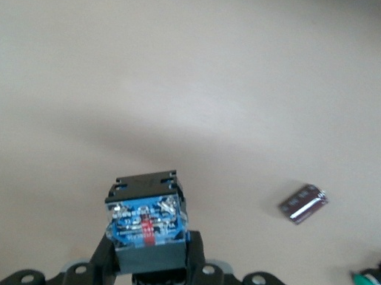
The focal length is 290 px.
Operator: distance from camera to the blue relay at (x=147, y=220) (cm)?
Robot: about 15.1 centimetres
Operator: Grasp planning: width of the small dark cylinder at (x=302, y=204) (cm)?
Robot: about 3.4 centimetres
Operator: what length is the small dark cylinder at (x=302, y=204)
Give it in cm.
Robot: about 5.6 centimetres
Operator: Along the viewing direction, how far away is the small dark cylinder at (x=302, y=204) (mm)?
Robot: about 359 millimetres
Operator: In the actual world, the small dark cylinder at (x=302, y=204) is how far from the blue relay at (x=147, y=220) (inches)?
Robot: about 10.8 inches
